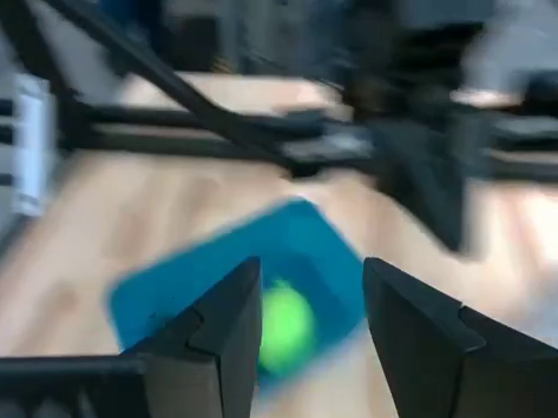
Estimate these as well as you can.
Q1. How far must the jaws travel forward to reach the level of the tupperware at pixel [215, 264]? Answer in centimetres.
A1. 20.6 centimetres.

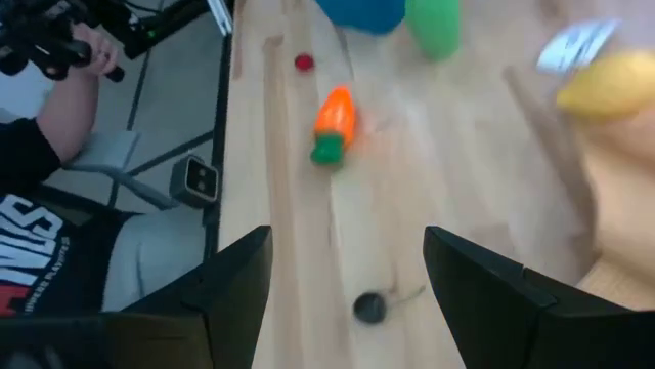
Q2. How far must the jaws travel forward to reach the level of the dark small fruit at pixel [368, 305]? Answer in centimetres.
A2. 10.2 centimetres.

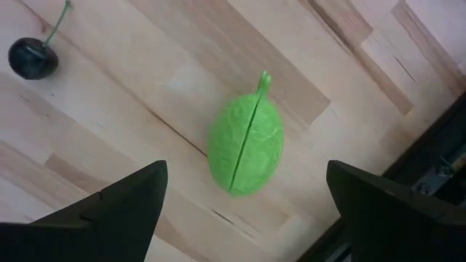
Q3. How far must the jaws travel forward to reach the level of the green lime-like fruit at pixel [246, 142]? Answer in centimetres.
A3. 3.3 centimetres.

